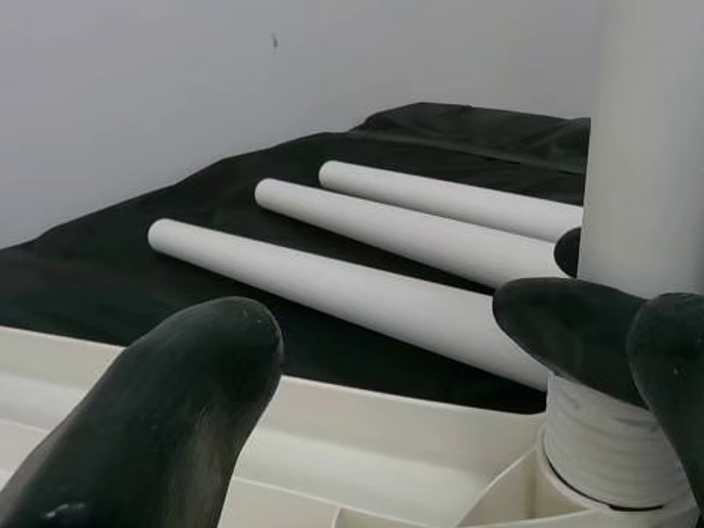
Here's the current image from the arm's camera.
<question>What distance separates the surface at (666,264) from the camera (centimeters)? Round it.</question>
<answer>That's 14 cm.</answer>
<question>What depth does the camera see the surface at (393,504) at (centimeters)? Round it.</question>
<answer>Estimated at 23 cm.</answer>
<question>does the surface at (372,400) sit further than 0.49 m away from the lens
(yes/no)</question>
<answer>No</answer>
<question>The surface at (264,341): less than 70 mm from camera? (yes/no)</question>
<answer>No</answer>
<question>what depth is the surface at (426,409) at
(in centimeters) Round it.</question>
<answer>Around 24 cm.</answer>
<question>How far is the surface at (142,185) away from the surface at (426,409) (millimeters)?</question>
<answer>My estimate is 456 mm.</answer>
